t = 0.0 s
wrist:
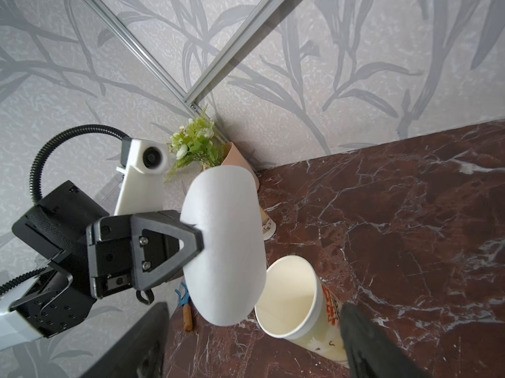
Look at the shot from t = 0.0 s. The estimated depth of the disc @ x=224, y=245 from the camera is 16.5 cm.
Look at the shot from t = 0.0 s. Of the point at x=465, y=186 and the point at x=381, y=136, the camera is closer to the point at x=465, y=186.
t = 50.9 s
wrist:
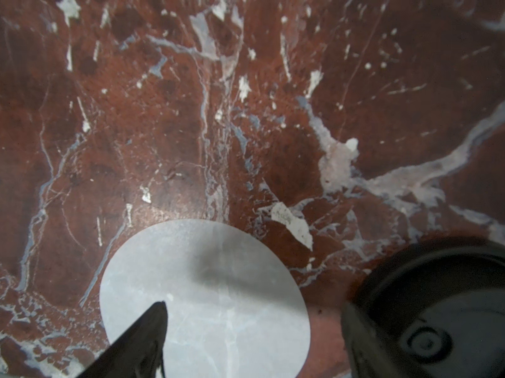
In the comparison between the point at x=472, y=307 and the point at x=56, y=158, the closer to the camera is the point at x=472, y=307.
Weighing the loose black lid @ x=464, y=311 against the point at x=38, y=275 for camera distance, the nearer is the loose black lid @ x=464, y=311.
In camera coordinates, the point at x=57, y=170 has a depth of 11.0 cm.
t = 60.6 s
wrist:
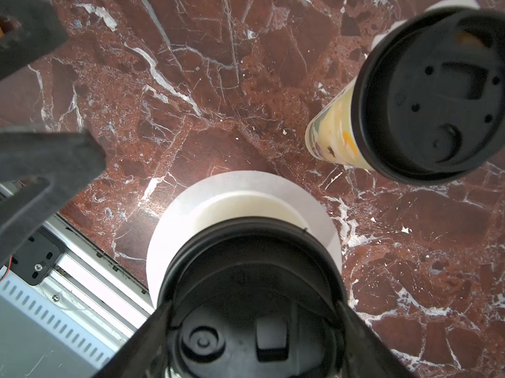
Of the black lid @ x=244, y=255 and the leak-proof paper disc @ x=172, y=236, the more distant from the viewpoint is the leak-proof paper disc.
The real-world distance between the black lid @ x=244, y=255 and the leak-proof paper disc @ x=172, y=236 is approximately 6.1 cm.
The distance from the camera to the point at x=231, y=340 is 8.7 cm.
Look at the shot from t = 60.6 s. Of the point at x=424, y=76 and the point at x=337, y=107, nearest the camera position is the point at x=424, y=76.
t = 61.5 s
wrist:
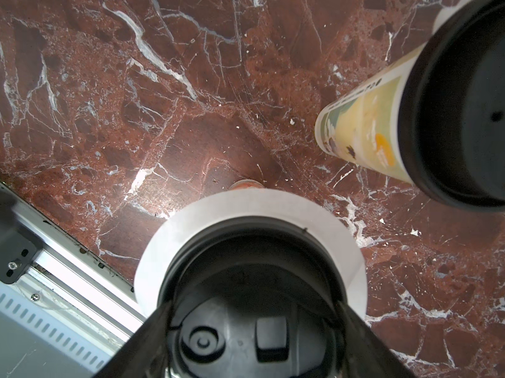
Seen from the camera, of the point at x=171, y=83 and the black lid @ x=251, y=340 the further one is the point at x=171, y=83.
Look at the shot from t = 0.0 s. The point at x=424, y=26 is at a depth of 36.1 cm.
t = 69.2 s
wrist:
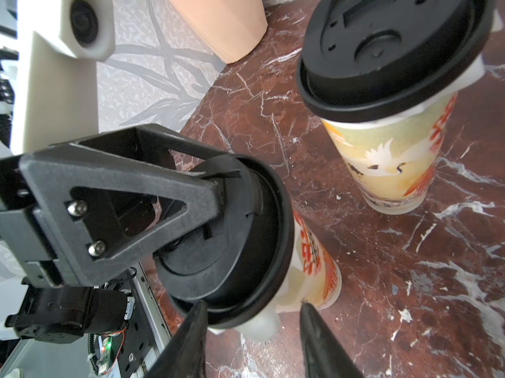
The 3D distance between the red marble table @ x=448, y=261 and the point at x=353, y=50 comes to 19.5 cm.
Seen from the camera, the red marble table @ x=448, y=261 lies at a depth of 19.0 cm.
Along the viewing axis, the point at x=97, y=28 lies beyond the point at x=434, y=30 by 3.6 cm.
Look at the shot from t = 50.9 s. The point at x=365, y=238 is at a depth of 10.0 cm.
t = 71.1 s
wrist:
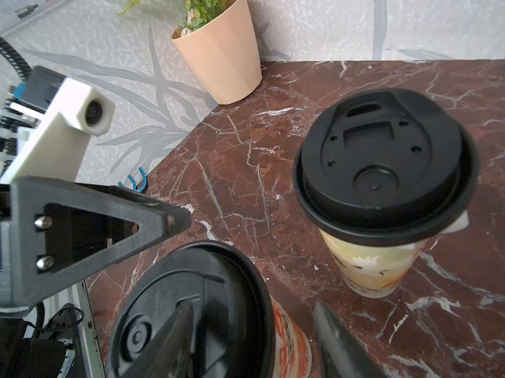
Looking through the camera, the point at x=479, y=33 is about 34.8 cm away.
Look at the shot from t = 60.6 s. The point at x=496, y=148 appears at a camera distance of 11.1 cm.
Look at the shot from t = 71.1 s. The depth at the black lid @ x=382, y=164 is 10.5 cm.
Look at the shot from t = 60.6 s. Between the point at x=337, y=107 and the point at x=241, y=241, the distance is 13.0 cm.
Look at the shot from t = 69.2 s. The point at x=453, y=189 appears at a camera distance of 21.0 cm.
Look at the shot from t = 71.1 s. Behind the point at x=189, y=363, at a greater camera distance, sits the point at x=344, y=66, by 40.1 cm.
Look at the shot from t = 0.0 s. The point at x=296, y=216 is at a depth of 57.9 cm.
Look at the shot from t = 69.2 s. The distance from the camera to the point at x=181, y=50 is 60.0 cm.
